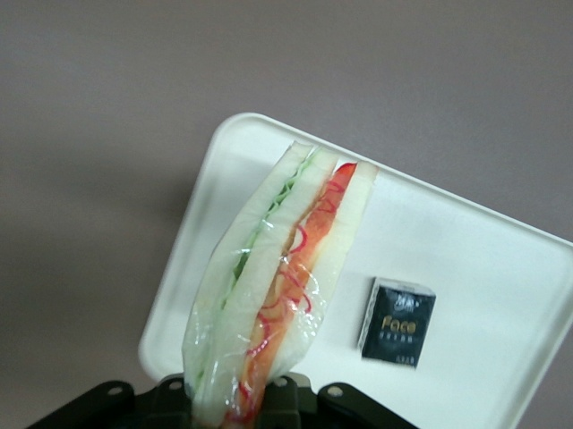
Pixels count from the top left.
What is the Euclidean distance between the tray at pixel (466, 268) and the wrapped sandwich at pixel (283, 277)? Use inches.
It's about 10.6 in.
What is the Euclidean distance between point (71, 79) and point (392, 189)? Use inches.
It's about 11.7 in.
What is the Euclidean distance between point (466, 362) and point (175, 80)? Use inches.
It's about 15.0 in.
